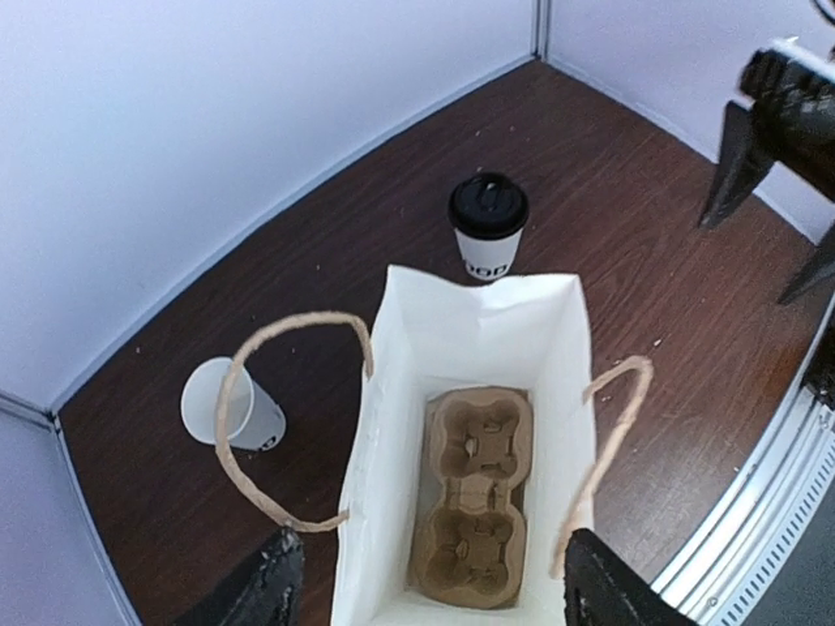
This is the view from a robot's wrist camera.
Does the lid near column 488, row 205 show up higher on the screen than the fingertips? Yes.
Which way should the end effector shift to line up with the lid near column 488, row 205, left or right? Going by the photo, right.
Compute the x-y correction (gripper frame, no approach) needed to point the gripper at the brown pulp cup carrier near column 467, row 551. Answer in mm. The sideways and vertical offset from the gripper's axis to the brown pulp cup carrier near column 467, row 551 is 37 millimetres to the right and 294 millimetres down.
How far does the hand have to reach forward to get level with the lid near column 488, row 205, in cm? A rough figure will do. It's 40 centimetres.
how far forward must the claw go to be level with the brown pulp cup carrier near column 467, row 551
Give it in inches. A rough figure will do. Looks like 9 inches.
